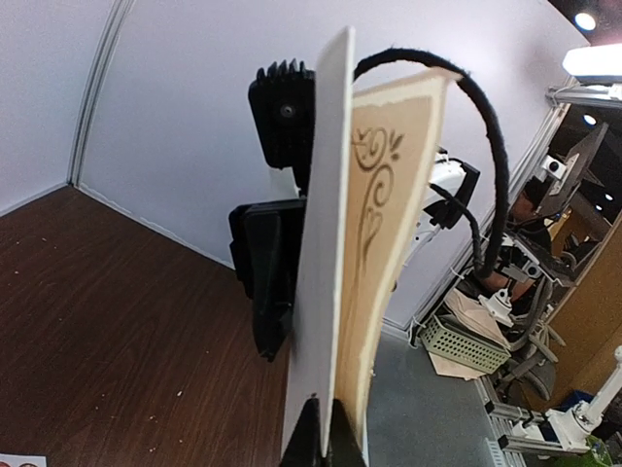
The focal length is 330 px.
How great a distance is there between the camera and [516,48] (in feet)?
1.815

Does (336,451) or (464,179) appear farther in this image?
(464,179)

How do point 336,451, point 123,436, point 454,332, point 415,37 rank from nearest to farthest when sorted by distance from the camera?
point 336,451 → point 123,436 → point 415,37 → point 454,332

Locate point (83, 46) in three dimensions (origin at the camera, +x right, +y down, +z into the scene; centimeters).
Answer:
(-53.4, -44.5, 51.4)

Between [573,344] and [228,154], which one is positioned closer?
[228,154]

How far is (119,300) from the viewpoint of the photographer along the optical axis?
489 millimetres

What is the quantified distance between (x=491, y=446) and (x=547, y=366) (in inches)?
68.17

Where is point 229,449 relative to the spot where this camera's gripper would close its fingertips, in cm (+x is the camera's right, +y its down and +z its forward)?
(-12.2, 22.5, 28.1)

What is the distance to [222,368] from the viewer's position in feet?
1.610

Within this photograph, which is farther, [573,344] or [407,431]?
[573,344]

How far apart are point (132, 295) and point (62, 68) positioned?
523 millimetres

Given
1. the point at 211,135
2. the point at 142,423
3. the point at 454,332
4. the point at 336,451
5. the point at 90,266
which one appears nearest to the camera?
the point at 336,451

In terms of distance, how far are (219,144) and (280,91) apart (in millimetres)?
592

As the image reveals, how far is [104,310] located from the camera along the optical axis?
1.491ft

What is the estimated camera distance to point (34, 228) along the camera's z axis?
0.494 metres

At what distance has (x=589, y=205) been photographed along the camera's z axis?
11.400 feet

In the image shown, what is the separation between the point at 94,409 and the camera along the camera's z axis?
31.7cm

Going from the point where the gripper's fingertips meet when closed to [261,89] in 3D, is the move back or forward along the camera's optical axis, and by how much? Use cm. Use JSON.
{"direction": "forward", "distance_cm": 5.3}

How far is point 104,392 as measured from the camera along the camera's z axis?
0.344 meters

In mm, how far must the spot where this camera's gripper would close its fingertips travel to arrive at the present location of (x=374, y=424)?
515

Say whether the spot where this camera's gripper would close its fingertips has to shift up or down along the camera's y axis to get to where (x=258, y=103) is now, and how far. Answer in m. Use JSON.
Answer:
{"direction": "up", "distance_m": 0.122}

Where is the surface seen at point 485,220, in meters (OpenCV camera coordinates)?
(0.396, -0.055, 0.714)

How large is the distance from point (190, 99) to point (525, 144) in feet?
2.532

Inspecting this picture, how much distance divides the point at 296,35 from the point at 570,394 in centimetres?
278.0

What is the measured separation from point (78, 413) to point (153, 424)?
102 millimetres

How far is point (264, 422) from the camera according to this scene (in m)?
0.437

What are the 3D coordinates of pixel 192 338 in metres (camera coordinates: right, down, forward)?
(-0.214, 0.160, 0.512)
